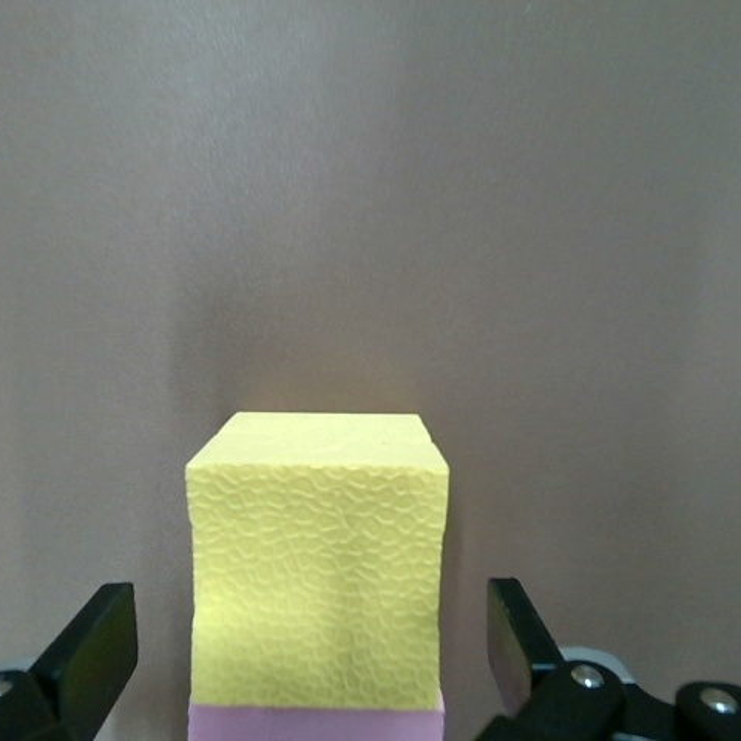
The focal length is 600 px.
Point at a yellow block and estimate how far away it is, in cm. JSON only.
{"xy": [318, 510], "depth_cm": 13.1}
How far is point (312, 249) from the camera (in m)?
0.188
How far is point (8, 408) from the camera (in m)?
0.193
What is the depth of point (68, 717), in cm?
11.3
